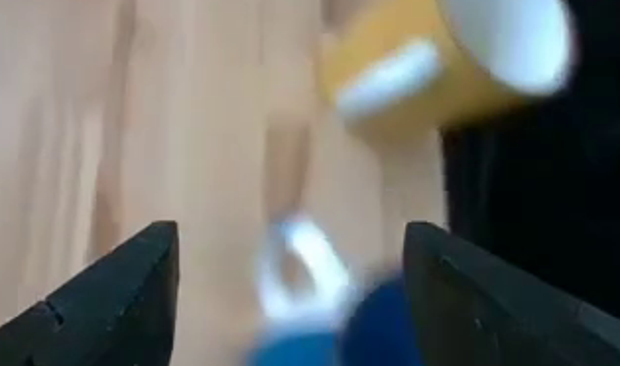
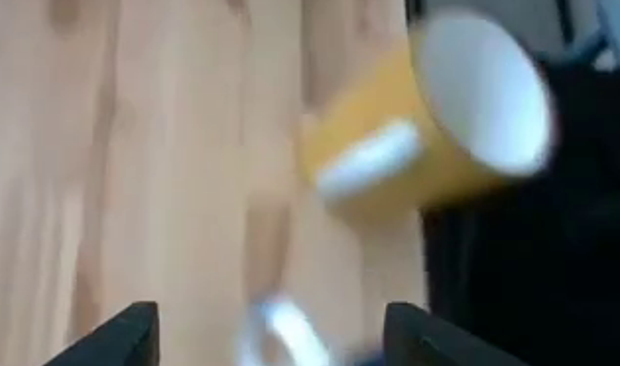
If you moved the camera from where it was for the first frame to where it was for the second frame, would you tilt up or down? up
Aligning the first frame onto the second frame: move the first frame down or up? down
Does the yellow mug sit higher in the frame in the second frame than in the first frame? no
